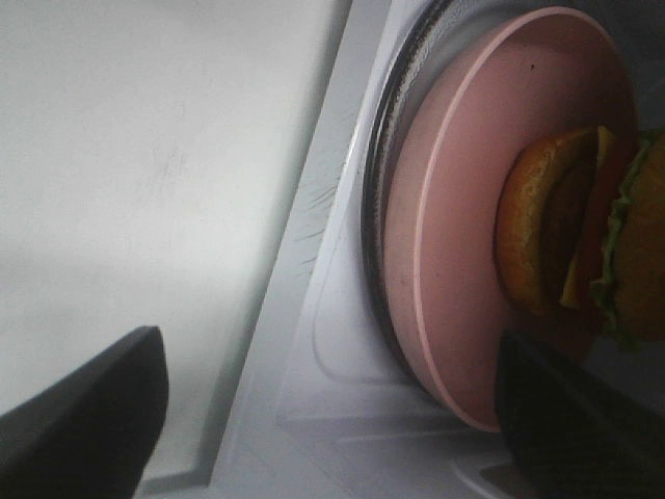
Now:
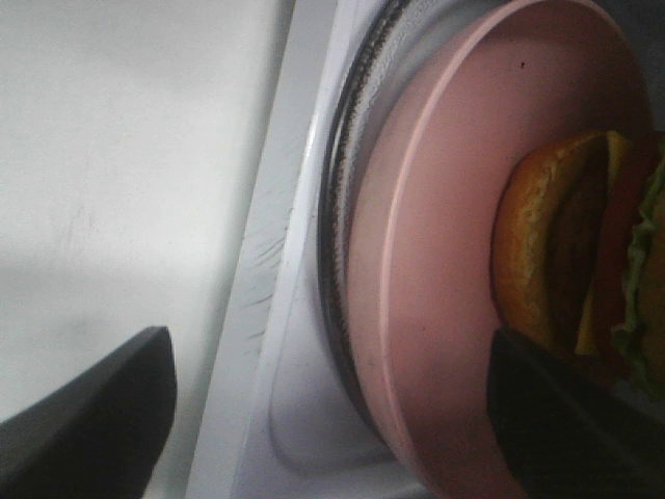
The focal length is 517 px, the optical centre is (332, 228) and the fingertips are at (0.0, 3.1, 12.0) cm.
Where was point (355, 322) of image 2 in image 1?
[389, 254]
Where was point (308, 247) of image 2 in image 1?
[354, 196]
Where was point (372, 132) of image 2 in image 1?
[410, 108]
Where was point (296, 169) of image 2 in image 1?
[349, 133]
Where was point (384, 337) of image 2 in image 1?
[417, 261]
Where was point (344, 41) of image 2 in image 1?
[394, 32]
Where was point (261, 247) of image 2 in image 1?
[315, 194]
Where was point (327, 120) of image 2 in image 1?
[377, 94]
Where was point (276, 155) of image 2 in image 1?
[331, 121]
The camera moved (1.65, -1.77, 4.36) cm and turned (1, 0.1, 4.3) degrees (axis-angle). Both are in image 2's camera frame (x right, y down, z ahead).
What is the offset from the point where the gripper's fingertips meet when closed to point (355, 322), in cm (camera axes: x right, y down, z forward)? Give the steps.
Match in image 1: (389, 254)
Lens distortion: small
With the camera's turn undone = (389, 254) rotated by (-1, -0.1, -4.3) degrees = (390, 259)
Parallax in y = 259 - 322 = -63 px
Pixels from centre = 259 - 228 = 31 px
Depth = (focal length * move down - pixels from centre * move ahead) / parallax = (517 * (-1.77) - 31 * 4.36) / (-63) = (-915.09 - 135.16) / (-63) = -1050.25 / (-63) = 16.7 cm
Right of the camera = (x - centre x) * depth / focal length = (355 - 332) * 16.7 / 517 = 0.7 cm
Down from the camera = (y - centre y) * depth / focal length = (322 - 228) * 16.7 / 517 = 3.0 cm
Offset = (right, down, depth) - fingertips = (0.7, 3.0, 16.7) - (0.0, 3.1, 12.0) = (0.7, -0.1, 4.7) cm
Between the fingers? no
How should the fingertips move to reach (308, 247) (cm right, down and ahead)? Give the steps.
Match in image 1: (354, 196)
Lens distortion: small
With the camera's turn undone = (354, 196) rotated by (-1, -0.1, -4.3) degrees = (351, 204)
Parallax in x = 351 - 308 = 43 px
Pixels from centre = 351 - 332 = 19 px
Depth = (focal length * move right - pixels from centre * move ahead) / parallax = (517 * 1.65 - 19 * 4.36) / 43 = (853.05 - 82.84) / 43 = 770.21 / 43 = 17.9 cm
Right of the camera = (x - centre x) * depth / focal length = (308 - 332) * 17.9 / 517 = -0.8 cm
Down from the camera = (y - centre y) * depth / focal length = (247 - 228) * 17.9 / 517 = 0.7 cm
Offset = (right, down, depth) - fingertips = (-0.8, 0.7, 17.9) - (0.0, 3.1, 12.0) = (-0.8, -2.4, 5.9) cm
Between the fingers? no
